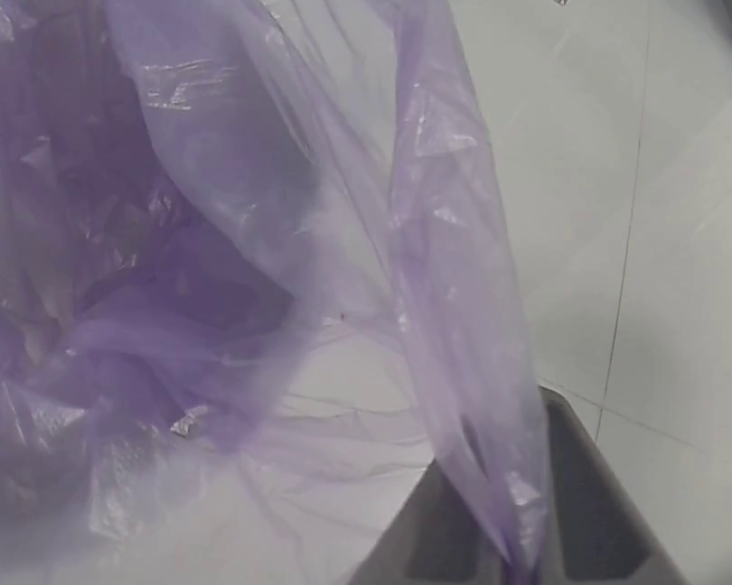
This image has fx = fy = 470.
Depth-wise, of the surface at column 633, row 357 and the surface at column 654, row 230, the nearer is the surface at column 633, row 357.
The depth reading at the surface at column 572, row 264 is 47.0 cm.
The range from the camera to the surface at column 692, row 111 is 69.0 cm.
